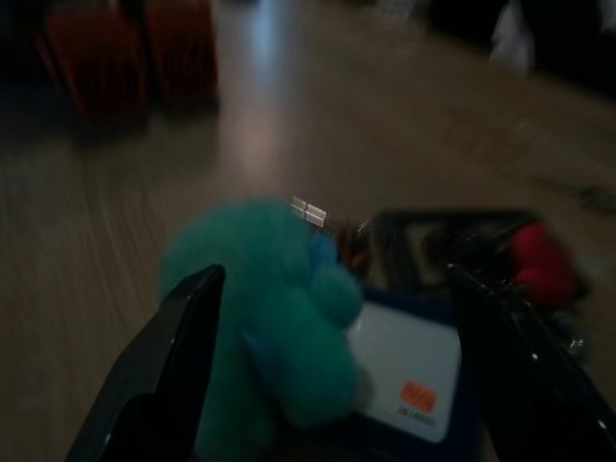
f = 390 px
Let me know how far beyond pixel (x=446, y=258) pixel (x=501, y=180) sits along the viewing direction. Answer in metres. Round it. Reply in plain English.
About 0.07 m further away.
Which is farther from the spot the photo was taken from, pixel (x=460, y=166) or pixel (x=112, y=387)? Reply in plain English.
Pixel (x=460, y=166) is more distant.
Using depth, how far is pixel (x=501, y=180) from pixel (x=67, y=198)? Answer in metres. Round it. Reply in plain English.
roughly 0.30 m
how far apart pixel (x=496, y=119) and pixel (x=460, y=166)
Answer in metres. Round it. Reply in plain English.
They're about 0.10 m apart.
Checking: how far is pixel (x=67, y=198) from my camera right now? Answer in metres. Round it. Reply in plain English.
0.25 m or so.
Depth of pixel (x=496, y=119) from the viewer? Answer in metres. Round it. Reply in plain English.
The depth is 0.35 m.
How distant is pixel (x=261, y=226) from pixel (x=446, y=258)? Answer in metres. Round it. Reply in plain English.
approx 0.12 m
